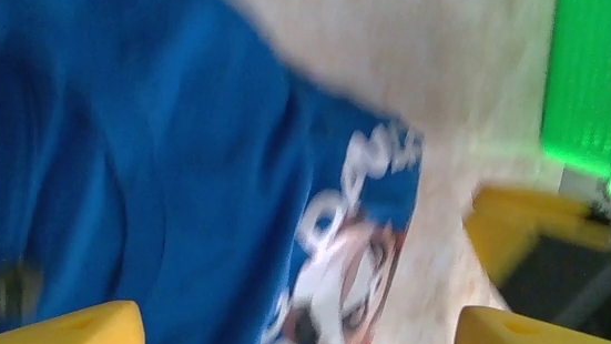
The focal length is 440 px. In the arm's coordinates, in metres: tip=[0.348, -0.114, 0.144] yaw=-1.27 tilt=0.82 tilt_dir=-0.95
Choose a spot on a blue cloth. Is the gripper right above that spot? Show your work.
Blue cloth: pixel (230, 149)
Spot straight below the gripper: (79, 200)
Error right in the image ~ 0.054 m
Error up in the image ~ 0.019 m
Image right, in the arm's axes = (cos(yaw), sin(yaw)) = (cos(-1.27), sin(-1.27)) = (0.296, -0.955)
Image up, in the arm's axes = (-sin(yaw), cos(yaw)) = (0.955, 0.296)
Move = error right * image right + error up * image up = 0.054 * (0.296, -0.955) + 0.019 * (0.955, 0.296) = (0.034, -0.046) m
Goal = tip + move = (0.348, -0.114) + (0.034, -0.046) = (0.382, -0.160) m
Length of the move = sqrt(0.034**2 + (-0.046)**2) = 0.057 m
Lined up (within 0.02 m)? 0.057 >= 0.02, so no
